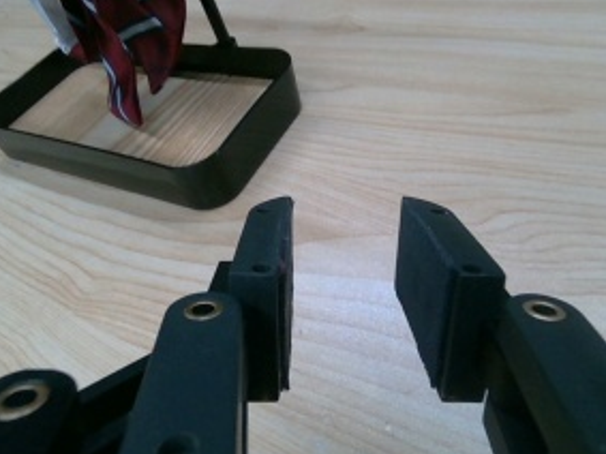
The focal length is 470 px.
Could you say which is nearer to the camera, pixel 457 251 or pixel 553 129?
pixel 457 251

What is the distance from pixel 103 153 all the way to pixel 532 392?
22.3cm

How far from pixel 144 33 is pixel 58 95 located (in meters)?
0.134

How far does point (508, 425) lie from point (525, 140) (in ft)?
0.581

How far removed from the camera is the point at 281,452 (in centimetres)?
15.3

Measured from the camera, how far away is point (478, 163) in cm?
21.1

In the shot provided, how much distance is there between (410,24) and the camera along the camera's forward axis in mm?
299

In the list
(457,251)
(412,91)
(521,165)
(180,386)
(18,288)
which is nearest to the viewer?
(180,386)

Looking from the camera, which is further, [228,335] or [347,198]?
[347,198]

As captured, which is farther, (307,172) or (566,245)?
(307,172)

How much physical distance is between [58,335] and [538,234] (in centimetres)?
20.6

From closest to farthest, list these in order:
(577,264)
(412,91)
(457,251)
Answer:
(457,251) < (577,264) < (412,91)

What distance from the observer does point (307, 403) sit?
0.162m

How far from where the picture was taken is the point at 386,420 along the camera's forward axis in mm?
152

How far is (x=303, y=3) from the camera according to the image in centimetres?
35.4

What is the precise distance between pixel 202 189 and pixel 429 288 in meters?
0.155

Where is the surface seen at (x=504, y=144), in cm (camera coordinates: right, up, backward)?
(9.4, 3.8, -21.4)

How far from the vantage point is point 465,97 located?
0.242 metres

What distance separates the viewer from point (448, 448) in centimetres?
14.2

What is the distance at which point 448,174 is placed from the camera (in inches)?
8.32

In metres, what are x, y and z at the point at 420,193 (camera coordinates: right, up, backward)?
(0.053, 0.015, -0.208)

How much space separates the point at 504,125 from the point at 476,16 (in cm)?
10.6

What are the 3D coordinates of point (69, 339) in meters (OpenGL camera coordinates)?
(-0.101, -0.049, -0.203)
